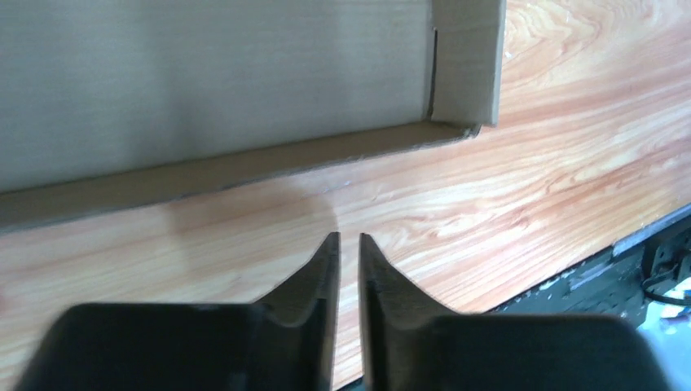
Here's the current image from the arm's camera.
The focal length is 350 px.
**Question:** What is the distance between the camera and the point at (x=464, y=293) in centimeters?
**Answer:** 22.0 cm.

**Question:** What is the distance between the camera and the point at (x=576, y=31) in centimeters?
**Answer:** 19.4 cm.

**Question:** What is the distance between the camera and the point at (x=486, y=236) in centimeters?
**Answer:** 21.2 cm.

**Question:** What is the distance between the camera and the point at (x=244, y=50) in centimeters?
**Answer:** 12.4 cm.

**Question:** What is the distance between the camera and the point at (x=658, y=195) in centimeters?
**Answer:** 29.6 cm.

**Question:** What is the distance between the camera and the point at (x=209, y=133) in centimeters?
**Answer:** 12.7 cm.

